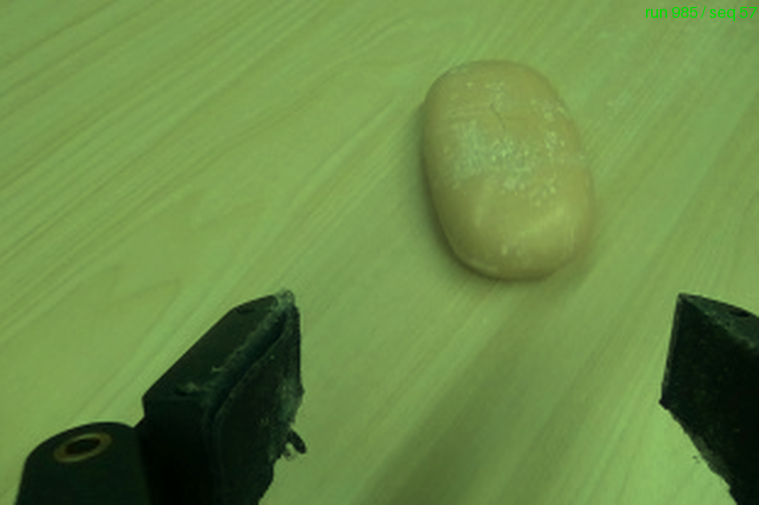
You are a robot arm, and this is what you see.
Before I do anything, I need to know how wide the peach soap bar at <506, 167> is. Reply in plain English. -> It measures about 2.3 inches.
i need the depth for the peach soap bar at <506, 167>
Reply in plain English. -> Its depth is about 7.1 inches.
